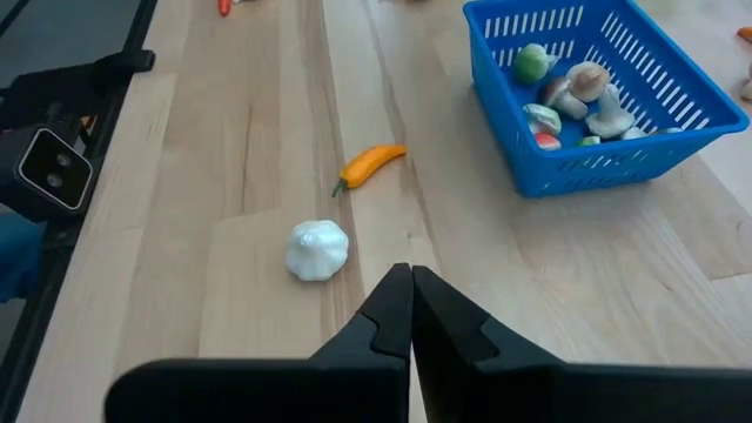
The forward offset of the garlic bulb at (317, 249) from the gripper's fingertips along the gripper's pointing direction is 9.2 centimetres.
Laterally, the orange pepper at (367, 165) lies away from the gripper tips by 1.8 centimetres to the left.
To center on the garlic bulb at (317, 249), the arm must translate left.
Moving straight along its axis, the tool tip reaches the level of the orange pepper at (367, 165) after 15.5 centimetres.
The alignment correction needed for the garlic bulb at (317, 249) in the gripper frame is 4.3 centimetres to the left and 3.5 centimetres down.
